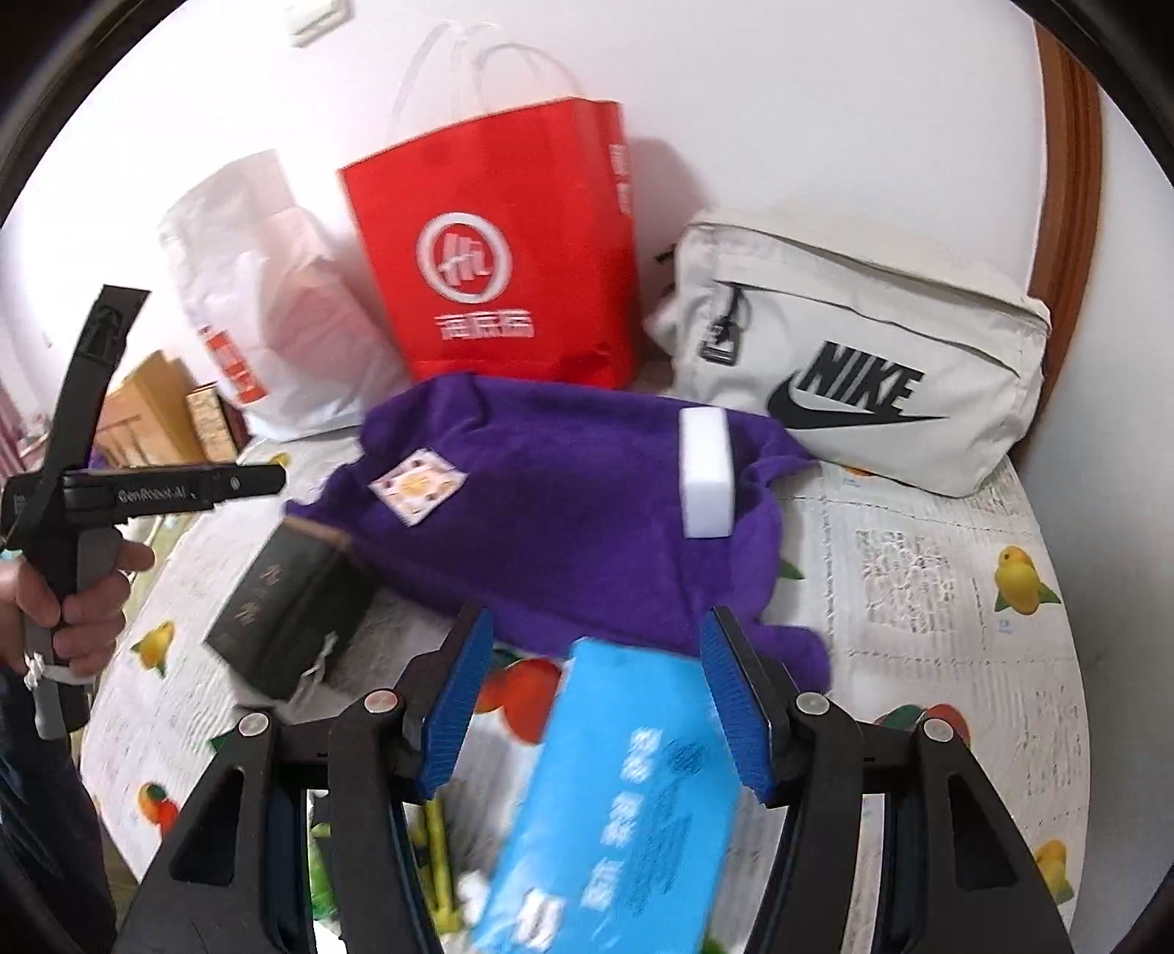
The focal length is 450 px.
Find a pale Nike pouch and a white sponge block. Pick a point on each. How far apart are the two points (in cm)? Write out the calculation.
Pale Nike pouch: pixel (859, 353), depth: about 27.2 cm
White sponge block: pixel (706, 485), depth: about 26.2 cm
Offset in the image plane: about 15.6 cm
Depth offset = 27.2 - 26.2 = 1.0 cm
Total distance = sqrt(offset in the image plane^2 + depth offset^2) = sqrt(15.6^2 + 1.0^2) = 15.6 cm
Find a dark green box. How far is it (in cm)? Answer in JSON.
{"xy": [287, 617], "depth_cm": 22.2}
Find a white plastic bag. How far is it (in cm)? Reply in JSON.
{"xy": [272, 309], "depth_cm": 31.6}
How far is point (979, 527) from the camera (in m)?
0.271
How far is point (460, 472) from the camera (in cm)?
37.1
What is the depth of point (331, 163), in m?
0.356
